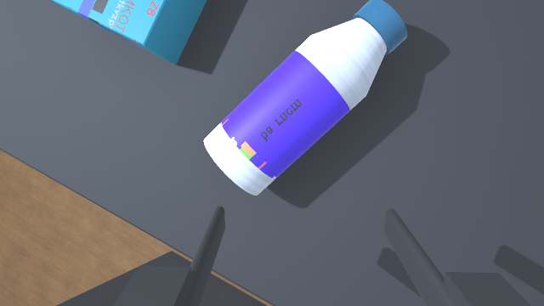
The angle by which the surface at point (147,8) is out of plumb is 90 degrees.
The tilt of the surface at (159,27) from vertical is 0 degrees.
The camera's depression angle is 77 degrees.
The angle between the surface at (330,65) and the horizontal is 5 degrees.
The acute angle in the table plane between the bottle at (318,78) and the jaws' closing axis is 43 degrees.
